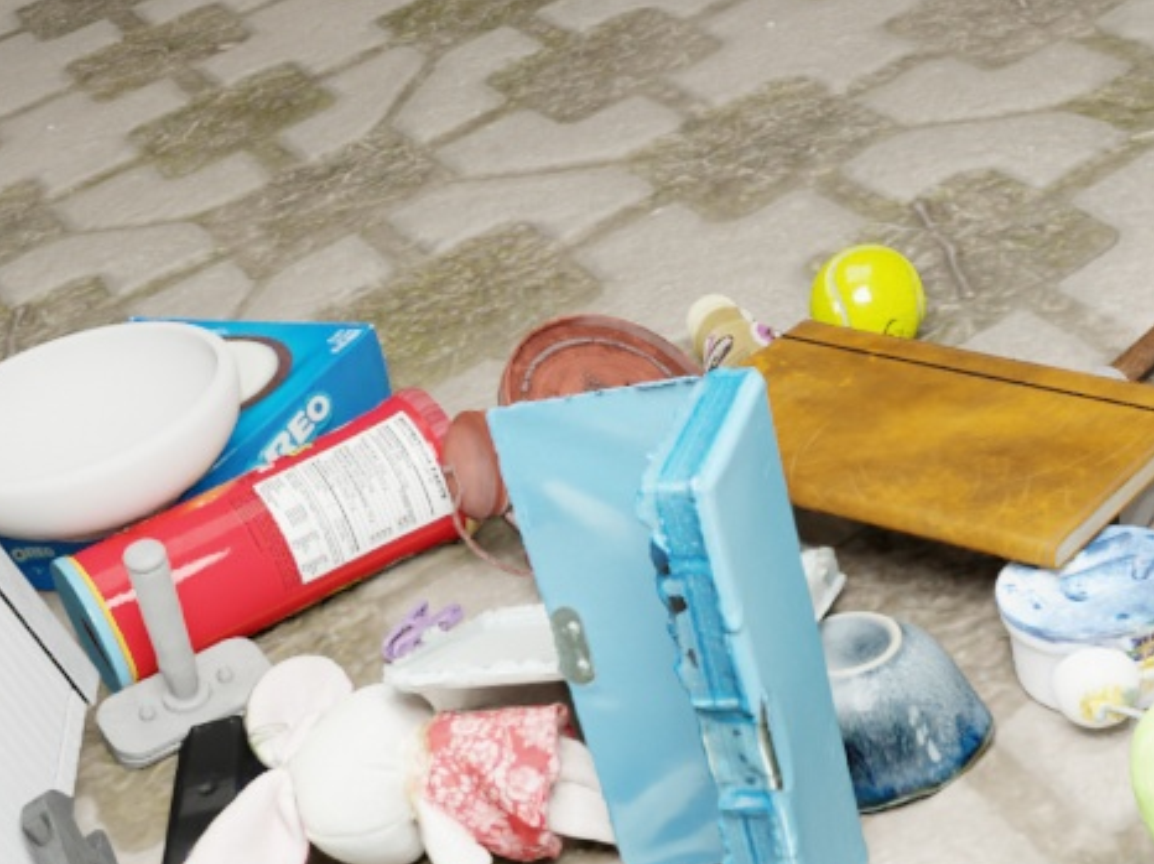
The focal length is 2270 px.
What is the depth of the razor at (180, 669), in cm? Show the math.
Edges: (123, 548), (255, 686)
Actual span across the line of sight ≈ 9.2 cm
Span in pixels = √((255 - 123)² + (686 - 548)²) = 191 px
Depth = focal length · actual span / span in pixels = 2270 · 9.2 / 191 = 109.3 cm
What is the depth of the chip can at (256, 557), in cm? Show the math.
Edges: (65, 609), (446, 421)
Actual span across the line of sight ≈ 22.3 cm
Span in pixels = √((446 - 65)² + (609 - 421)²) = 425 px
Depth = focal length · actual span / span in pixels = 2270 · 22.3 / 425 = 119.1 cm
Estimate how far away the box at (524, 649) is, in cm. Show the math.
Edges: (386, 681), (843, 591)
Actual span across the line of sight ≈ 20.9 cm
Span in pixels = √((843 - 386)² + (681 - 591)²) = 466 px
Depth = focal length · actual span / span in pixels = 2270 · 20.9 / 466 = 101.8 cm
